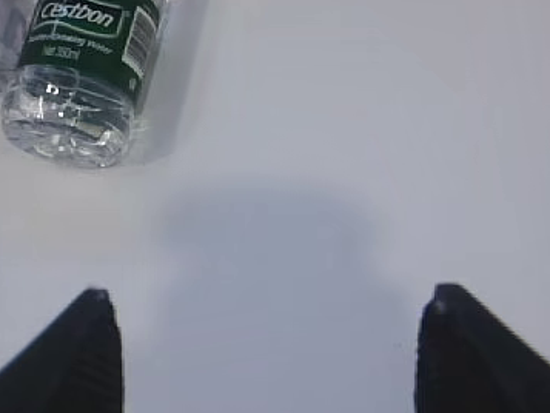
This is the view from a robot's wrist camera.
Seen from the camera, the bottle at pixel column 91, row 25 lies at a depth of 34.6 centimeters.
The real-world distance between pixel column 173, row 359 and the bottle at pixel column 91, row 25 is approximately 15.8 centimeters.
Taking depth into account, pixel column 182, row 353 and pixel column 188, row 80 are 14.0 centimeters apart.
